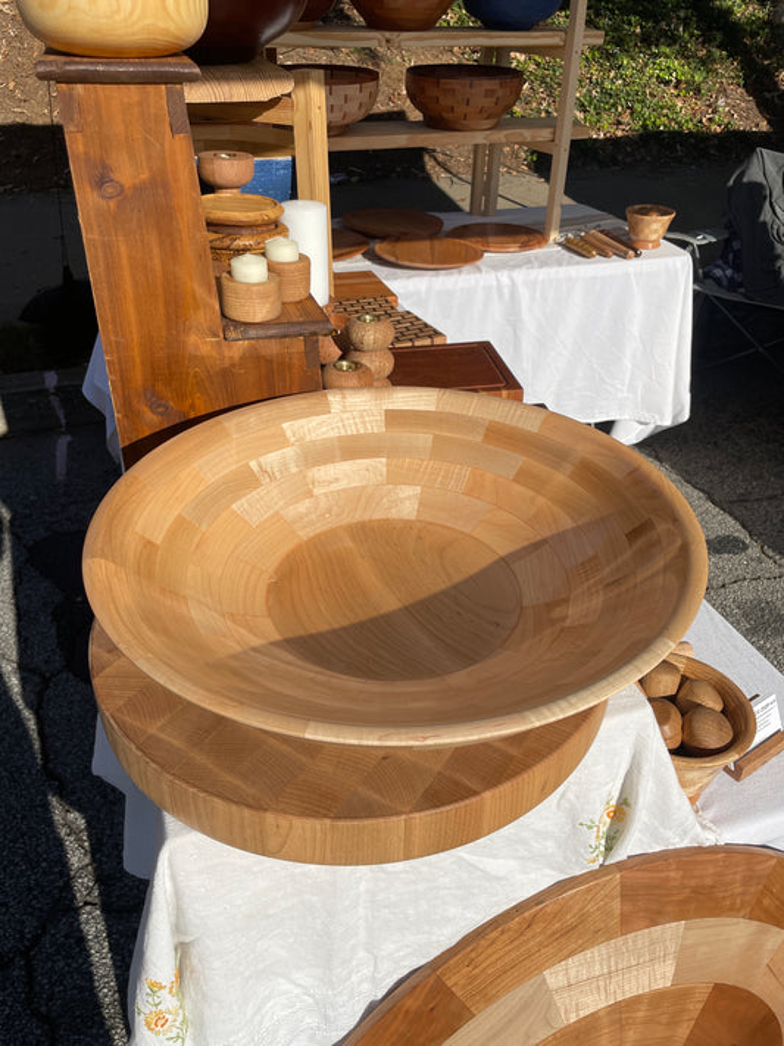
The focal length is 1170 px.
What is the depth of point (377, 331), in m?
1.45
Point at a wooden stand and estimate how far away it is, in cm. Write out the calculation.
Location: (161, 255)
Edge pixels: (99, 61), (208, 414)
Apparent size = sqrt((208 - 99)**2 + (414 - 61)**2) = 369 px
Actual size ~ 35.5 cm
Depth = focal length * actual size / apparent size = 1170 * 35.5 / 369 = 112.6 cm
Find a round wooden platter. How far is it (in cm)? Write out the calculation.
Location: (393, 564)
Edge pixels: (84, 564), (706, 568)
Apparent size = sqrt((706 - 84)**2 + (568 - 564)**2) = 622 px
Actual size ~ 51.1 cm
Depth = focal length * actual size / apparent size = 1170 * 51.1 / 622 = 96.1 cm
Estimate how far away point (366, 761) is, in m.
0.91
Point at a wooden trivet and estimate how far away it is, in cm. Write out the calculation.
Location: (324, 774)
Edge pixels: (112, 743), (540, 801)
Apparent size = sqrt((540 - 112)**2 + (801 - 743)**2) = 432 px
Actual size ~ 33.0 cm
Depth = focal length * actual size / apparent size = 1170 * 33.0 / 432 = 89.4 cm
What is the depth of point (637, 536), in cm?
93.6
